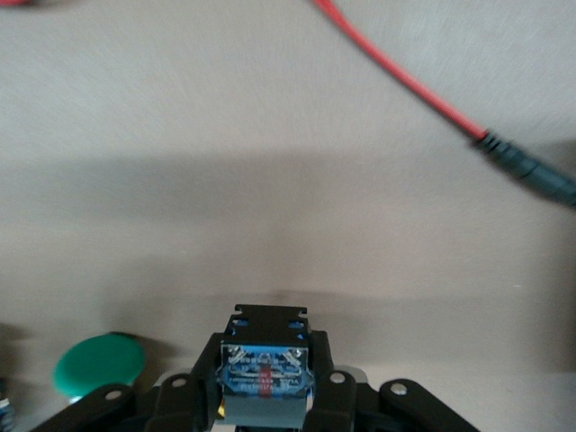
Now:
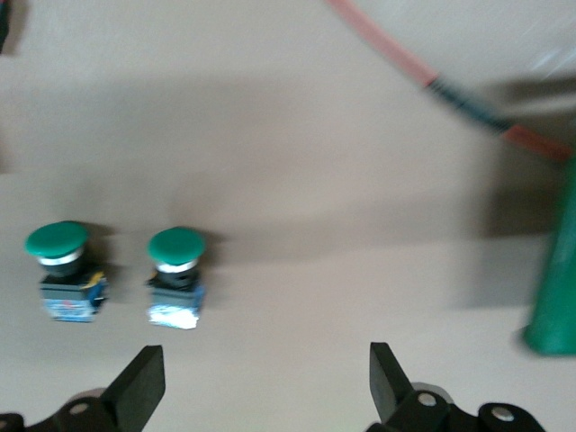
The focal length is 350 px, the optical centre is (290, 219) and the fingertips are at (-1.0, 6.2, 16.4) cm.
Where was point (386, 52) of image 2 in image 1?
[427, 104]
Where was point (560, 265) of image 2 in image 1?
out of view
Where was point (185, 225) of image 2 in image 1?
[123, 330]
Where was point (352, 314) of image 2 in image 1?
out of view
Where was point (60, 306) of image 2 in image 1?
out of view
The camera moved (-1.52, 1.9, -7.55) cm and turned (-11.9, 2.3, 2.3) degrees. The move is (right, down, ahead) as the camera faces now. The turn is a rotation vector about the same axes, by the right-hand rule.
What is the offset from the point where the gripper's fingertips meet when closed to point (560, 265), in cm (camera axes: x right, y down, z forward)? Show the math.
Same point in image 1: out of view, so can't triangulate
Estimated depth ≈ 20.2 cm
Right of the camera = (x - centre x) × depth / focal length = (560 - 290) × 20.2 / 350 = 15.6 cm
Down from the camera = (y - centre y) × depth / focal length = (265 - 219) × 20.2 / 350 = 2.7 cm
From the fingertips = (right, down, depth) - fingertips = (15.6, 2.7, 20.2) - (-1.0, 6.2, 16.4) = (16.6, -3.5, 3.8) cm
Between the fingers? no
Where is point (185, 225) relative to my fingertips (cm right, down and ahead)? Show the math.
Same point in image 1: (123, 330)
Lens distortion: small
With the camera's turn undone = (123, 330) rotated by (11.9, -2.3, -2.3) degrees = (116, 262)
Shift in x = 116 - 185 = -69 px
Pixels from centre = 116 - 290 = -174 px
Depth = (focal length × move right - pixels from centre × move ahead) / shift = (350 × (-1.52) - (-174) × (-7.55)) / (-69) = (-532 - 1313.7) / (-69) = -1845.7 / (-69) = 26.7 cm
Right of the camera = (x - centre x) × depth / focal length = (185 - 290) × 26.7 / 350 = -8.0 cm
Down from the camera = (y - centre y) × depth / focal length = (225 - 219) × 26.7 / 350 = 0.5 cm
From the fingertips = (right, down, depth) - fingertips = (-8.0, 0.5, 26.7) - (-1.0, 6.2, 16.4) = (-7.0, -5.7, 10.3) cm
Between the fingers? no
